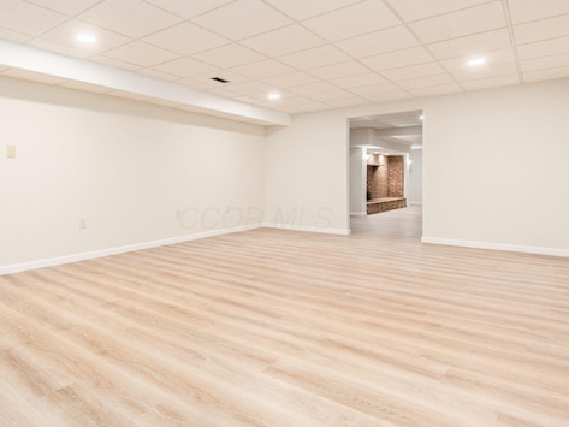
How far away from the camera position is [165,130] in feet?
20.6

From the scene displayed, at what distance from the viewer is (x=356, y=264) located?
5154 mm

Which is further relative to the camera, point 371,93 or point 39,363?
point 371,93

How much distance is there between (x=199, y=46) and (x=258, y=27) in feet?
2.69

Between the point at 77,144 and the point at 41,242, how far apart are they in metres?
1.37

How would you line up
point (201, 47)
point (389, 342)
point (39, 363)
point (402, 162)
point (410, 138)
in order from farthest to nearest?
1. point (402, 162)
2. point (410, 138)
3. point (201, 47)
4. point (389, 342)
5. point (39, 363)

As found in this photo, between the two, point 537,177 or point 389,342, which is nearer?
point 389,342

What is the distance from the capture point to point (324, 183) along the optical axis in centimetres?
812

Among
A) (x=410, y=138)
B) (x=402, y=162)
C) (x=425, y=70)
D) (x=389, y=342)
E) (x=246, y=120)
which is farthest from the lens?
(x=402, y=162)

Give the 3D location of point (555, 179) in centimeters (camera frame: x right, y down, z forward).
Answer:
(387, -48, 587)

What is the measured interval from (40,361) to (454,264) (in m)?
4.74

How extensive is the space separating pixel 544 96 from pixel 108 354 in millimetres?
6516

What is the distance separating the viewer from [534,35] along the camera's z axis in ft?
13.1

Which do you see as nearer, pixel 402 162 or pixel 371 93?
pixel 371 93

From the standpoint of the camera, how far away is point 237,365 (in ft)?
7.43

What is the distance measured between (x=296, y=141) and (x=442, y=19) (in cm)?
497

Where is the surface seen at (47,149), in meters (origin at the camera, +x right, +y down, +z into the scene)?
(-3.01, -0.81, 4.66)

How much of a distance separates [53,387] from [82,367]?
23 centimetres

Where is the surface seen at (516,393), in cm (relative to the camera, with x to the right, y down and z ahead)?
(118, 92, 206)

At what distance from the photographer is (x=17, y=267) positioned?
4.34m

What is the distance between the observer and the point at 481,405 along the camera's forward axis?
193 centimetres

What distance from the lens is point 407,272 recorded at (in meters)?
4.69

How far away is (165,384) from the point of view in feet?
6.61
